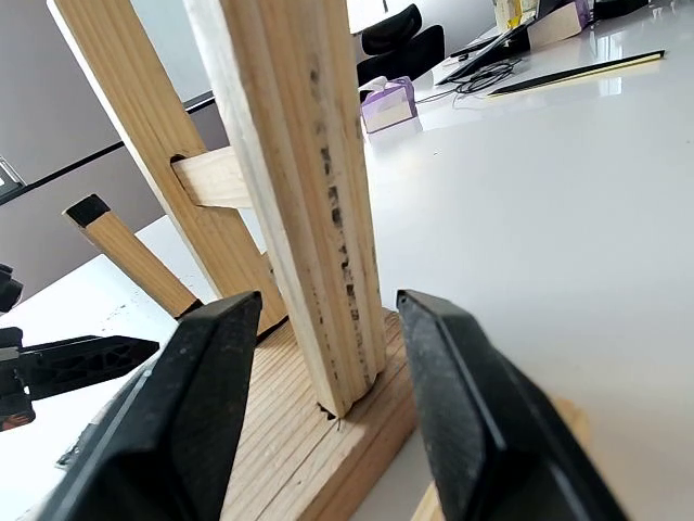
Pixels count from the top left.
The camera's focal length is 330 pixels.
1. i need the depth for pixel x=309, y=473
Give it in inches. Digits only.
5.3
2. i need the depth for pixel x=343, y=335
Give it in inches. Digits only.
4.8
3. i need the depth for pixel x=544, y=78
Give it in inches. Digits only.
19.8
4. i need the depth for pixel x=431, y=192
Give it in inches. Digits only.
13.7
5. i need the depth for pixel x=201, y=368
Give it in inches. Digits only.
2.6
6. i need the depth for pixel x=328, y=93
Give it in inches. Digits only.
3.4
